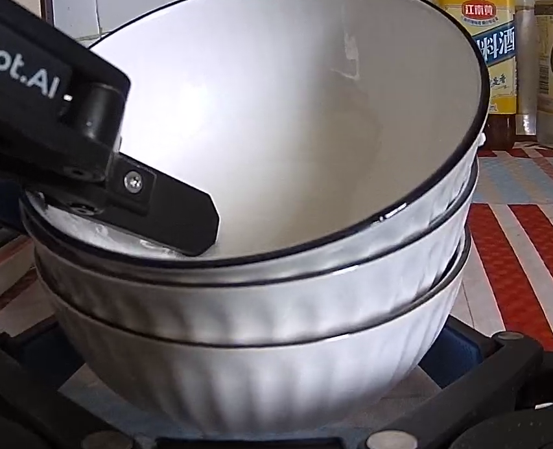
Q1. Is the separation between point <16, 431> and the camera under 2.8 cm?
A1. Nope.

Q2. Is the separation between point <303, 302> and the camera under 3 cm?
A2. Nope.

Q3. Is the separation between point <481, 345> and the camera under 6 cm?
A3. Nope.

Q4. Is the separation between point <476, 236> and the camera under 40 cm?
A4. Yep.

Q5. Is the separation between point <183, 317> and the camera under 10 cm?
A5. Yep.

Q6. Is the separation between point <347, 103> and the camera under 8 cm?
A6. Nope.

